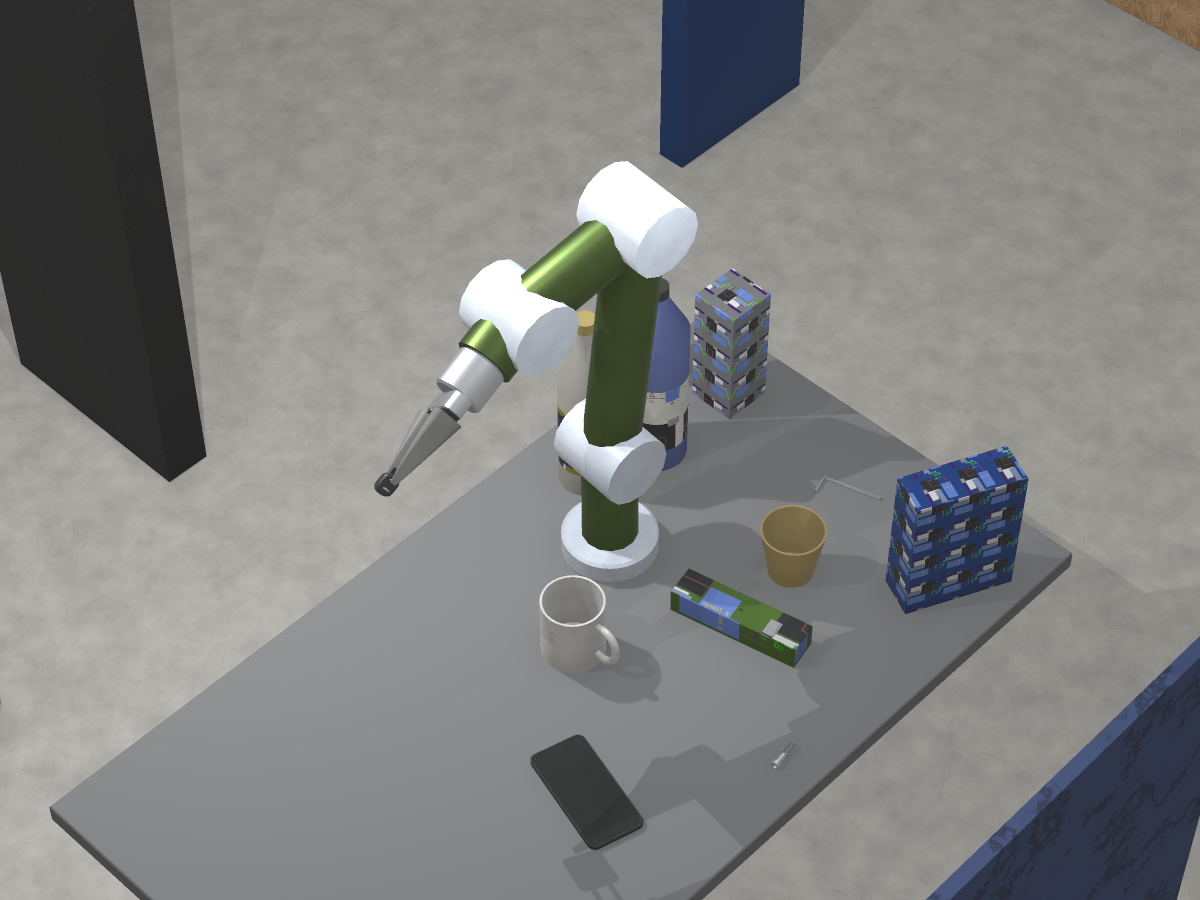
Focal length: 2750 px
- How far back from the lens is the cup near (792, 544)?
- It's 3.65 m away.
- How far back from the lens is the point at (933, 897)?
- It's 3.16 m away.
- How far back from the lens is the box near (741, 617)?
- It's 3.54 m away.
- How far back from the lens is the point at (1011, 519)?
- It's 3.53 m away.
